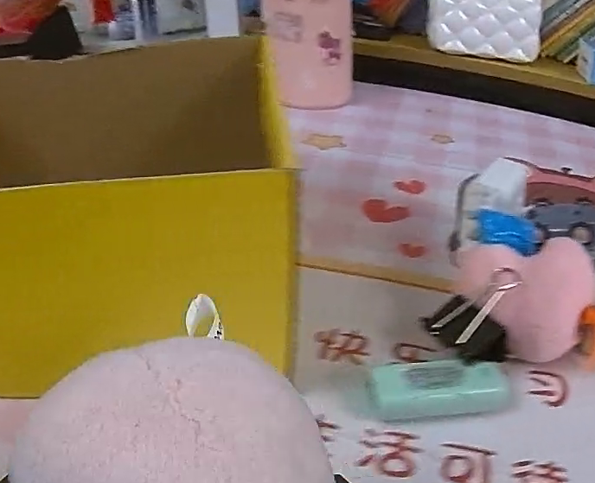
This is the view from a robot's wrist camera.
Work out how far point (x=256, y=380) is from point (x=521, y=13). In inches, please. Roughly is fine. 25
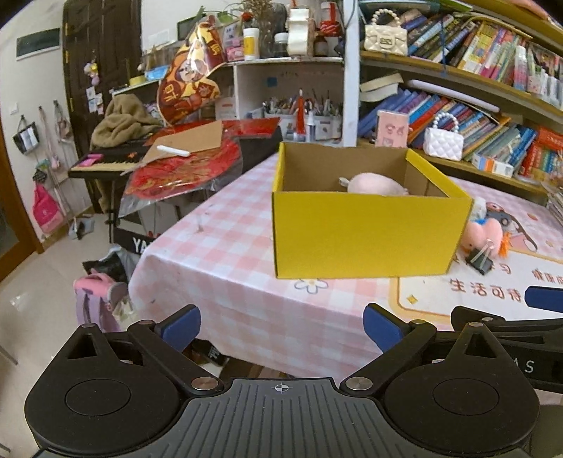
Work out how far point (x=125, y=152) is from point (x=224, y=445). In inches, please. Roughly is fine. 42
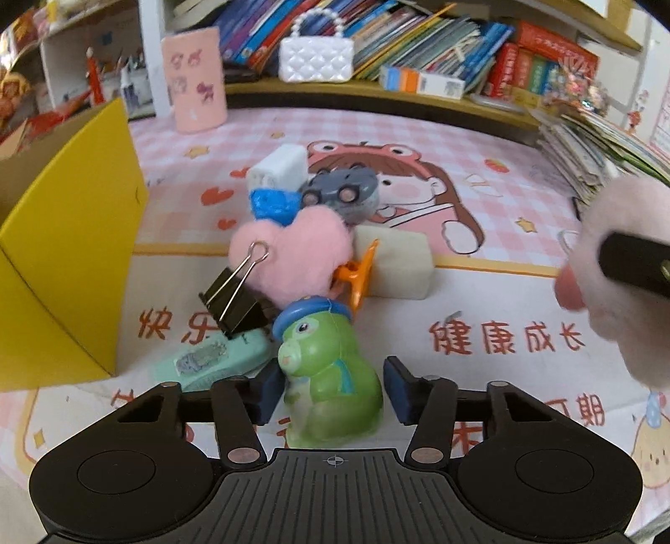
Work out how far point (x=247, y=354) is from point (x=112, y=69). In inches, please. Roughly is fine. 34
